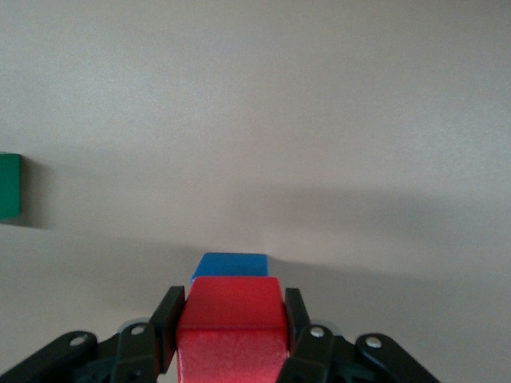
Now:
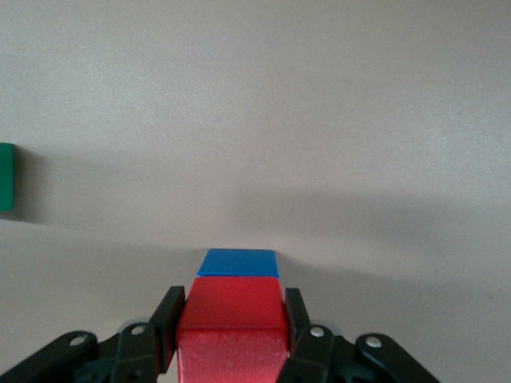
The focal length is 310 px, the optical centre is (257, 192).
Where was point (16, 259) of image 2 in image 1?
[23, 262]
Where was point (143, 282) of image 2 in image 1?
[142, 284]
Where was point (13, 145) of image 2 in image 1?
[20, 155]
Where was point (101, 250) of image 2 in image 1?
[103, 254]
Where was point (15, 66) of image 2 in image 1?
[21, 81]
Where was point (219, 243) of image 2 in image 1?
[214, 248]
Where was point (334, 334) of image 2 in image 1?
on the gripper
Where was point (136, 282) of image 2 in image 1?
[135, 284]
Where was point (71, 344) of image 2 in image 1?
on the gripper
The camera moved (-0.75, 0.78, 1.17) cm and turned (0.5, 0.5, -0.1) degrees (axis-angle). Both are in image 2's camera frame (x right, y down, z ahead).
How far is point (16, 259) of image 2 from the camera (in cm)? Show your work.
Same point in image 1: (23, 262)
Lens distortion: small
With the camera's turn undone = (23, 262) rotated by (-0.5, -0.5, 0.1) degrees = (18, 265)
Shift in y = 265 - 259 = 6 px, too small to triangulate
Estimated depth ≈ 23.5 cm
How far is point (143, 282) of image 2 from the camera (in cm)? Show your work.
Same point in image 1: (142, 284)
Lens distortion: small
With the camera's turn undone = (142, 284) rotated by (-0.5, -0.5, 0.1) degrees = (138, 287)
Shift in x = 138 - 143 = -5 px, too small to triangulate
Estimated depth ≈ 23.5 cm
